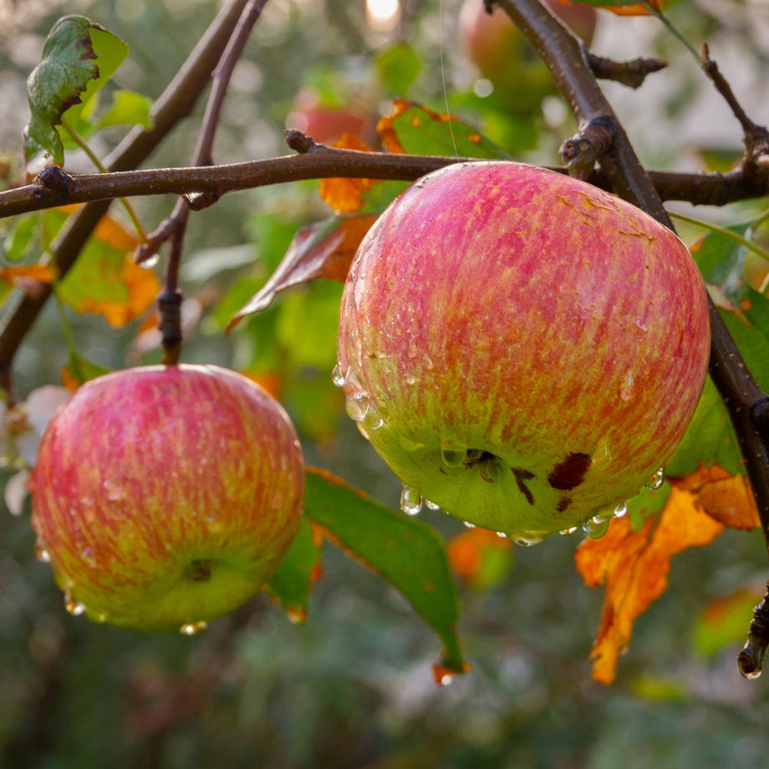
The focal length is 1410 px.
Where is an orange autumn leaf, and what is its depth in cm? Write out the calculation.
Location: (638, 569)
Edges: (593, 676), (688, 492)
Size in the image = √((688 - 593)² + (676 - 492)²) = 207 px
Physical size ≈ 5.1 cm
Depth = focal length · physical size / size in the image = 1410 · 5.1 / 207 = 34.7 cm
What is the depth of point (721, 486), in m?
0.33
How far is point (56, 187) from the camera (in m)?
0.26
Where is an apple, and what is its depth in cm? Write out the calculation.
Location: (521, 345)
Edges: (394, 201), (644, 482)
Size in the image = √((644 - 394)² + (482 - 201)²) = 376 px
Physical size ≈ 7.1 cm
Depth = focal length · physical size / size in the image = 1410 · 7.1 / 376 = 26.6 cm
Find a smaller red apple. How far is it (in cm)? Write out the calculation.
Location: (166, 496)
Edges: (58, 581), (279, 405)
Size in the image = √((279 - 58)² + (581 - 405)²) = 283 px
Physical size ≈ 6.5 cm
Depth = focal length · physical size / size in the image = 1410 · 6.5 / 283 = 32.4 cm
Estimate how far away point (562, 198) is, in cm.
26.8
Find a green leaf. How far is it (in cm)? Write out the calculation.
Location: (390, 552)
Edges: (308, 468), (464, 669)
Size in the image = √((464 - 308)² + (669 - 468)²) = 254 px
Physical size ≈ 6.8 cm
Depth = focal length · physical size / size in the image = 1410 · 6.8 / 254 = 37.7 cm
